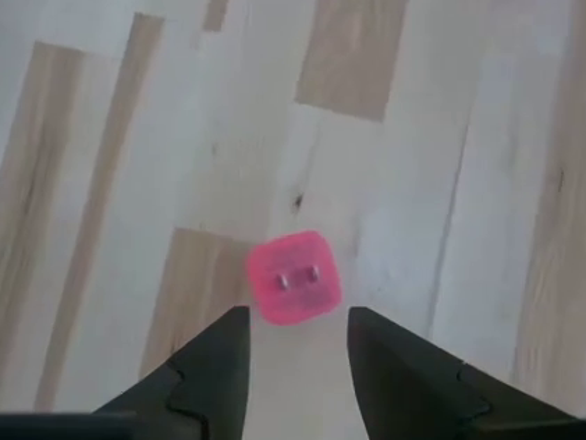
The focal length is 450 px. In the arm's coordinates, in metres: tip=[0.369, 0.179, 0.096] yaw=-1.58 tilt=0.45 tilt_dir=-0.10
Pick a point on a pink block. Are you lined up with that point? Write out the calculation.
Pink block: at (291, 265)
Going straight down, the gripper lands at: (277, 308)
Error right in the picture: about 0.005 m
Error up in the picture: about 0.017 m
Picture right, in the arm's axes = (cos(yaw), sin(yaw)) = (cos(-1.58), sin(-1.58)) = (-0.009, -1.000)
Picture up, in the arm's axes = (-sin(yaw), cos(yaw)) = (1.000, -0.009)
Move = error right * picture right + error up * picture up = 0.005 * (-0.009, -1.000) + 0.017 * (1.000, -0.009) = (0.017, -0.005) m
Target = tip + move = (0.369, 0.179) + (0.017, -0.005) = (0.386, 0.174) m
Length of the move = sqrt(0.017^2 + (-0.005)^2) = 0.018 m
Lined up (within 0.02 m)? 0.018 < 0.02, so yes
